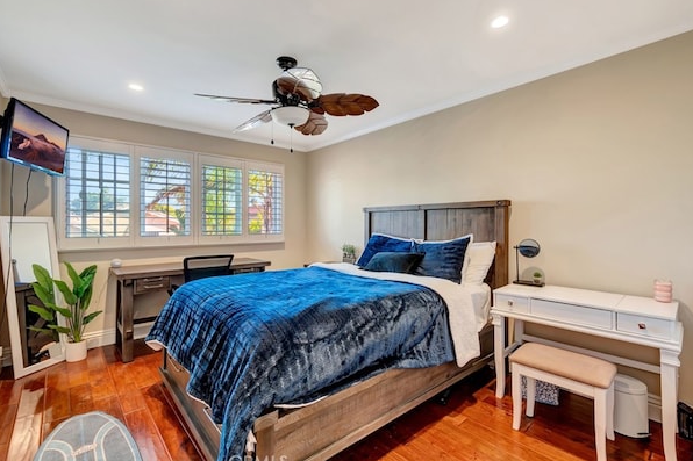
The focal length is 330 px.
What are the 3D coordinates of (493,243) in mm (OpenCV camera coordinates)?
(1361, 116, 2999)

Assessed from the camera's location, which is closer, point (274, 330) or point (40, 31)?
point (274, 330)

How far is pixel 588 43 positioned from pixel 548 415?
8.91ft

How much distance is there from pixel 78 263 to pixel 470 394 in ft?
13.6

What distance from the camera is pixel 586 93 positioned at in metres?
2.54

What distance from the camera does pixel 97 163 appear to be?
12.0 ft

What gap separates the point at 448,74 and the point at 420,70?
28 cm

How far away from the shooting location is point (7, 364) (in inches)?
124

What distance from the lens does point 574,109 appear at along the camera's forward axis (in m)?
2.60

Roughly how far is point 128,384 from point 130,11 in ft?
9.31

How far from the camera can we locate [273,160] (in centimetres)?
514

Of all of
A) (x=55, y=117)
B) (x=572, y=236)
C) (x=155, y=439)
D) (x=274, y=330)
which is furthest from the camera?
(x=55, y=117)

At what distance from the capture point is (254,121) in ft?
9.15

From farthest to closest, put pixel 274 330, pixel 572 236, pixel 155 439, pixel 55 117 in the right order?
1. pixel 55 117
2. pixel 572 236
3. pixel 155 439
4. pixel 274 330

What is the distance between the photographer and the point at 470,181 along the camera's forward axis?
3.34 meters

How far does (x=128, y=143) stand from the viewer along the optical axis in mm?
3857

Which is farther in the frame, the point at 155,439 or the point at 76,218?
the point at 76,218

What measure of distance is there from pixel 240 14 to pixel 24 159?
7.66 ft

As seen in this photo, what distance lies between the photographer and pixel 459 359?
240cm

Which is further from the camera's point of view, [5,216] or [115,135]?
[115,135]

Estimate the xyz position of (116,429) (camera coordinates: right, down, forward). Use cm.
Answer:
(-152, 131, 219)

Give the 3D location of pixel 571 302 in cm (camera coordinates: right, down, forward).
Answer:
(152, 48, 219)

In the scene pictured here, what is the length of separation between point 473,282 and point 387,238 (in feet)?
3.58
